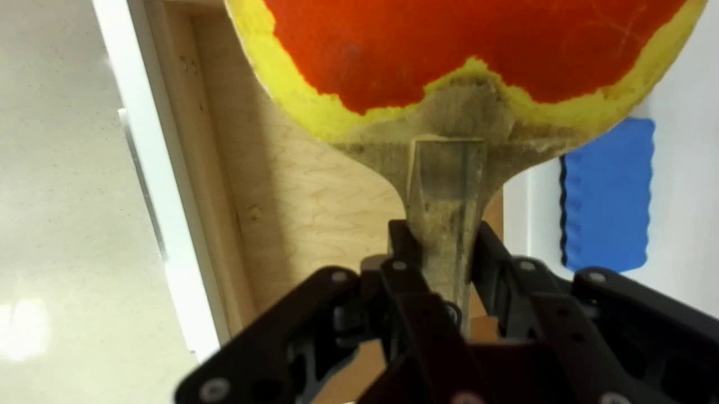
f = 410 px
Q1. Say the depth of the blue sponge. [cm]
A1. Looks like 27.3 cm.

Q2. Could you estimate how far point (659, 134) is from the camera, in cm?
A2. Point (659, 134) sits about 28.4 cm away.

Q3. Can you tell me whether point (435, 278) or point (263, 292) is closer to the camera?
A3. That's point (435, 278).

